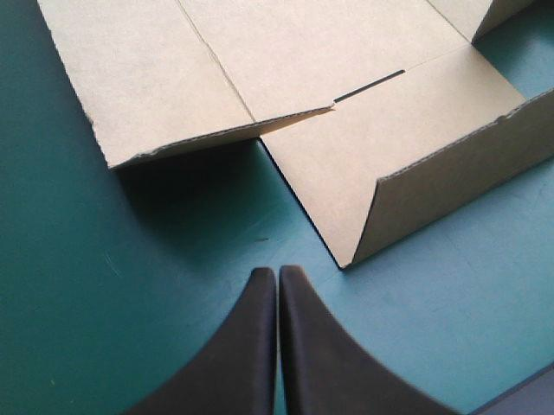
gap between jaw tips and the teal-green cover at (105, 328)? Roughly is fine.
151 mm
